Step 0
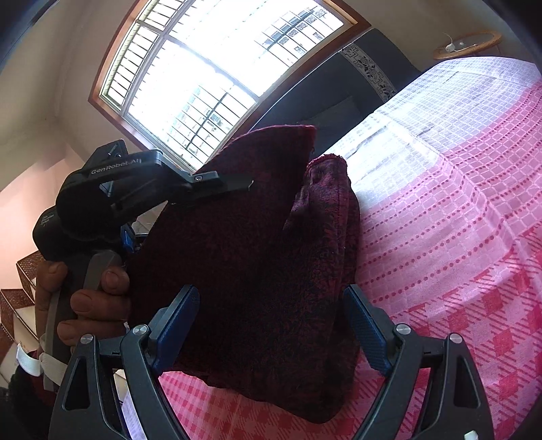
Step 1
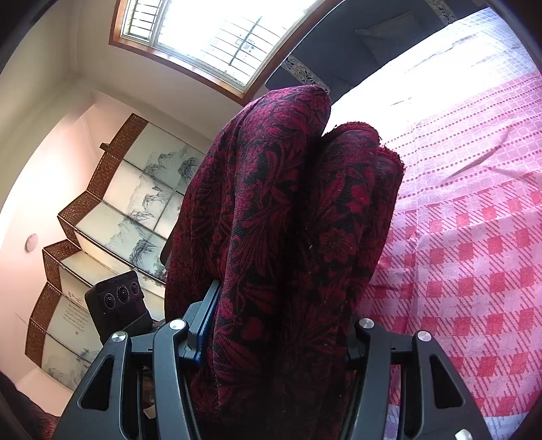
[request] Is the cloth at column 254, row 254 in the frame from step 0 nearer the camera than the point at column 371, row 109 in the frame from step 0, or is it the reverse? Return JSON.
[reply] {"value": "cloth at column 254, row 254 in the frame from step 0"}
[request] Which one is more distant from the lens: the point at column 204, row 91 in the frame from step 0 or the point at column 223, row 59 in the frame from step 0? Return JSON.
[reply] {"value": "point at column 204, row 91 in the frame from step 0"}
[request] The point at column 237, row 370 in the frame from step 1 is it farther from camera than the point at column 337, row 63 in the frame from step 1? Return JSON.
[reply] {"value": false}
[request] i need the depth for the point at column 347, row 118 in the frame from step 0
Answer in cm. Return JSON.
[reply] {"value_cm": 95.1}
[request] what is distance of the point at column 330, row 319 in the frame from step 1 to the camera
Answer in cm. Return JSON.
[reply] {"value_cm": 6.4}
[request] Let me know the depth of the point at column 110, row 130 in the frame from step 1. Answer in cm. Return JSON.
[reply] {"value_cm": 163.1}
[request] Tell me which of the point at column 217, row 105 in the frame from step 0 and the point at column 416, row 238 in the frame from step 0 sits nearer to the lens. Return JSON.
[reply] {"value": "point at column 416, row 238 in the frame from step 0"}
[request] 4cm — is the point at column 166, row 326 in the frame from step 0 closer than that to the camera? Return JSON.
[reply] {"value": false}
